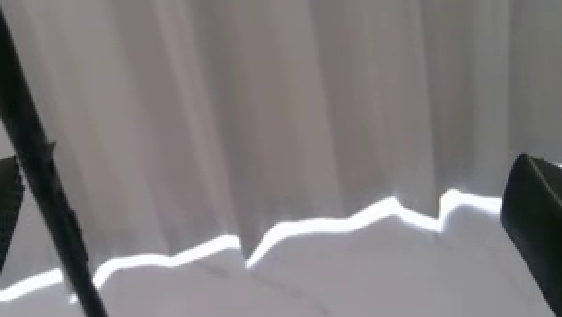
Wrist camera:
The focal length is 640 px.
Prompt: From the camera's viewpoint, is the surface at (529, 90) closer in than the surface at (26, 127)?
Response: no

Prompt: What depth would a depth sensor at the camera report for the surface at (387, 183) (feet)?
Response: 5.0

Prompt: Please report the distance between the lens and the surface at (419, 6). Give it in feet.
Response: 4.3

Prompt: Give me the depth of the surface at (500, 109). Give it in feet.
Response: 4.7

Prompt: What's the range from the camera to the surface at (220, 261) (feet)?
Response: 4.8

